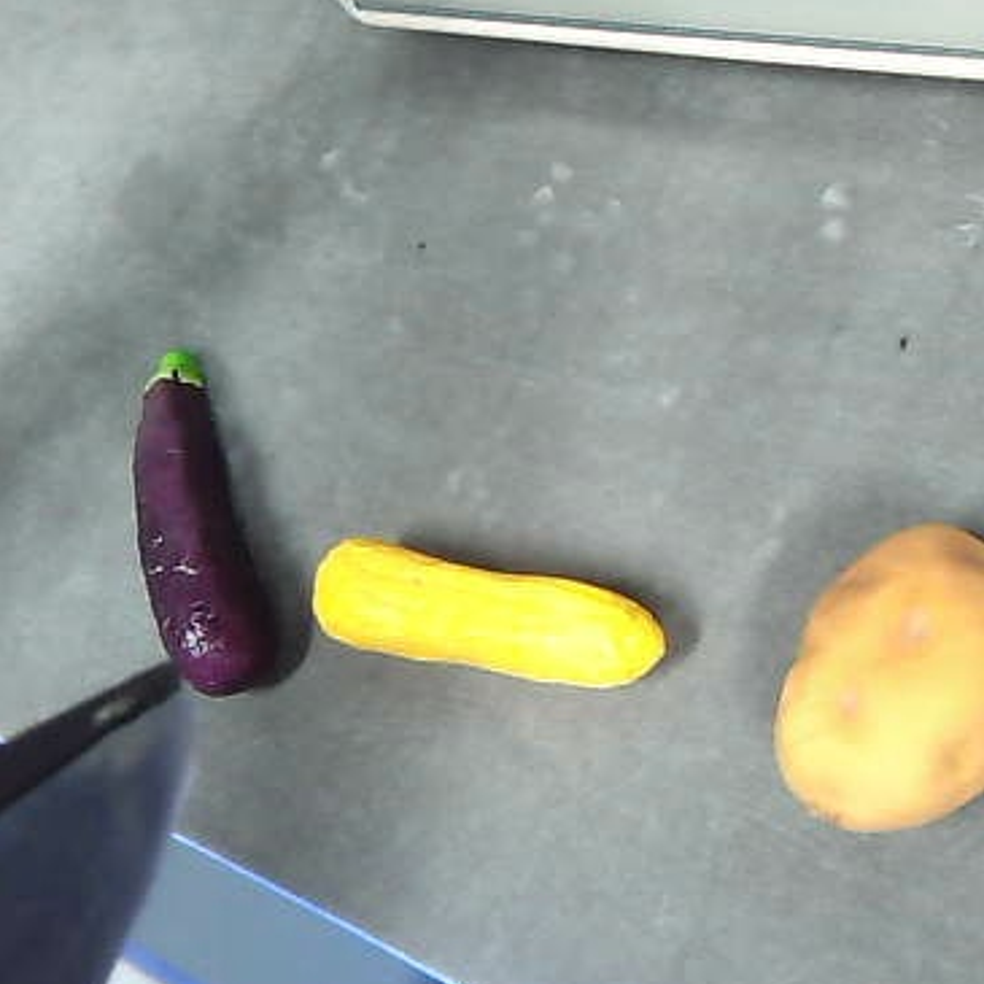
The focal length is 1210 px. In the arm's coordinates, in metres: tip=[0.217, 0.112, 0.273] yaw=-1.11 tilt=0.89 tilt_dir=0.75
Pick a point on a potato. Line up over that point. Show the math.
Potato: at (907, 686)
Spot straight below the gripper: (907, 936)
Gap right in the image ≈ 0.013 m
Gap up in the image ≈ 0.058 m
Image right, in the arm's axes = (cos(yaw), sin(yaw)) = (cos(-1.11), sin(-1.11)) = (0.445, -0.896)
Image up, in the arm's axes = (-sin(yaw), cos(yaw)) = (0.896, 0.445)
Move = gap right · image right + gap up · image up = 0.013 · (0.445, -0.896) + 0.058 · (0.896, 0.445) = (0.058, 0.014) m
New position = tip + move = (0.217, 0.112) + (0.058, 0.014) = (0.275, 0.126) m
Length of the move = √(0.058² + 0.014²) = 0.060 m
Lined up to begin with (within 0.02 m)? 0.060 ≥ 0.02, so no
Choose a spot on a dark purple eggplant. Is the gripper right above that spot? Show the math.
Dark purple eggplant: at (200, 572)
Spot straight below the gripper: (907, 936)
Gap right in the image ≈ -0.244 m
Gap up in the image ≈ 0.130 m
Image right, in the arm's axes = (cos(yaw), sin(yaw)) = (cos(-1.11), sin(-1.11)) = (0.445, -0.896)
Image up, in the arm's axes = (-sin(yaw), cos(yaw)) = (0.896, 0.445)
Move = gap right · image right + gap up · image up = -0.244 · (0.445, -0.896) + 0.130 · (0.896, 0.445) = (0.008, 0.276) m
New position = tip + move = (0.217, 0.112) + (0.008, 0.276) = (0.225, 0.388) m
Length of the move = √(0.008² + 0.276²) = 0.276 m
Lined up (within 0.02 m)? 0.276 ≥ 0.02, so no
